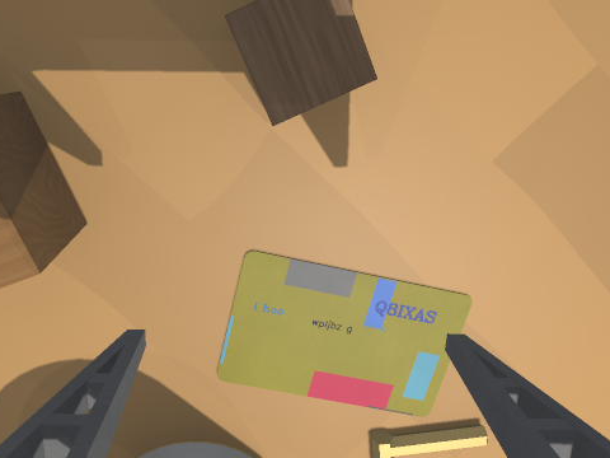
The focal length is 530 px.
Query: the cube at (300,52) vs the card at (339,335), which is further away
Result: The card.
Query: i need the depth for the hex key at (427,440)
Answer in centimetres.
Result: 21.2 centimetres.
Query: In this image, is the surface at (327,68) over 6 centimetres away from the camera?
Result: Yes.
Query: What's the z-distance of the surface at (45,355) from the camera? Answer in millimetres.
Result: 191 millimetres.
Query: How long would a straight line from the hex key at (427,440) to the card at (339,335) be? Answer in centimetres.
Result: 5.7 centimetres.
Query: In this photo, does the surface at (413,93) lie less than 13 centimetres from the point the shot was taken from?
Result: No.
